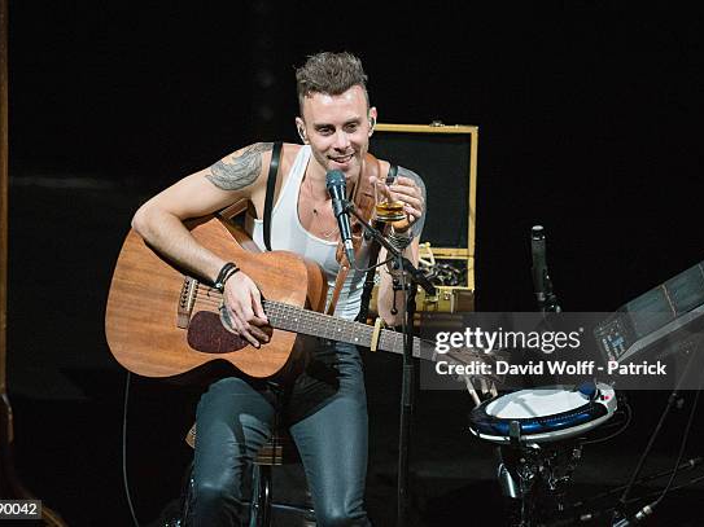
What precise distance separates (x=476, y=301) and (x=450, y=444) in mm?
2132

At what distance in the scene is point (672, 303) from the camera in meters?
8.05

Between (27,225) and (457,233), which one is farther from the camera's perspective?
(27,225)

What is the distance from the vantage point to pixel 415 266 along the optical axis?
24.0 feet

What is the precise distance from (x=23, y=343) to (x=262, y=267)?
16.7 feet

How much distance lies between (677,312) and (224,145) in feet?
24.6

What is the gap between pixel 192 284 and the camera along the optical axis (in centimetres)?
837

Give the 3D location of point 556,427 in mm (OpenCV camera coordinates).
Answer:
(637, 512, 7790)

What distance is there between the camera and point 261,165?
328 inches

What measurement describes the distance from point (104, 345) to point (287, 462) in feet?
16.9

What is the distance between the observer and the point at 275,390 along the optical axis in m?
8.07

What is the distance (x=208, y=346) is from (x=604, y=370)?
1.52 metres

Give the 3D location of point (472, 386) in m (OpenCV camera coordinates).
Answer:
(0.40, 0.41, 8.24)

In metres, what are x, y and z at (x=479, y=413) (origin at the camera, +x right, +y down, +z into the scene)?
(0.41, 0.49, 8.16)

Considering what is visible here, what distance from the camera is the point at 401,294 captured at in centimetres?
830

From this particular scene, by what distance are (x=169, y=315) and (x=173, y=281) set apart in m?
0.13

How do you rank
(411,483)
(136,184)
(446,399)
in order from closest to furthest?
(411,483) < (446,399) < (136,184)

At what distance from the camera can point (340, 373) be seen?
8.13 m

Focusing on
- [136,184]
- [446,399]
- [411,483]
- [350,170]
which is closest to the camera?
[350,170]

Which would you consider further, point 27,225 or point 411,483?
point 27,225

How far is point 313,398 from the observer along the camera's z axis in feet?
26.2

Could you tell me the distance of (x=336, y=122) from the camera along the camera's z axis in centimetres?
791

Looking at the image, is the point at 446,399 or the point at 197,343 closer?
the point at 197,343
